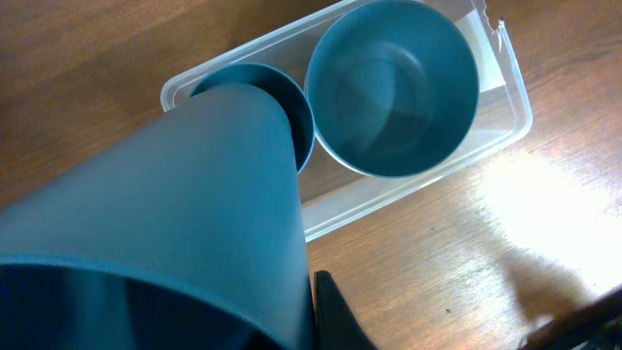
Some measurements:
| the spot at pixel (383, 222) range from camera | 40 cm |
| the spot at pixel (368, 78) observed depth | 36 cm |
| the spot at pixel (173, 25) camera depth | 37 cm |
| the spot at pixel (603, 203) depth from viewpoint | 42 cm |
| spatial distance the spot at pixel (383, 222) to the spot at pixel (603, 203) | 31 cm |
